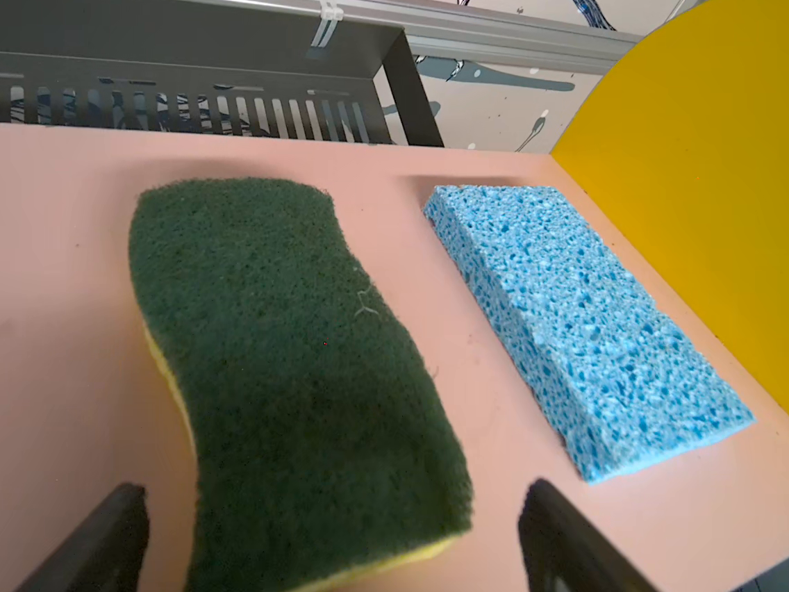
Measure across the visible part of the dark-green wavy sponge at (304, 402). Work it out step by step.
Physical size ~ 10.9 cm
Edges: (274, 179), (329, 588)
Apparent size = sqrt((329 - 274)**2 + (588 - 179)**2) = 413 px
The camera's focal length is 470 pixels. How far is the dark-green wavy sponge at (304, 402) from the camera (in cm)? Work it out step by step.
Depth = focal length * physical size / apparent size = 470 * 10.9 / 413 = 12.4 cm
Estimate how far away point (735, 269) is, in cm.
21.1
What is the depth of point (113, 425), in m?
0.120
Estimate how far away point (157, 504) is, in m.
0.111
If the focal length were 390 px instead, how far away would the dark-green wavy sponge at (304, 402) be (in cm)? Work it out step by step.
Depth = focal length * physical size / apparent size = 390 * 10.9 / 413 = 10.3 cm
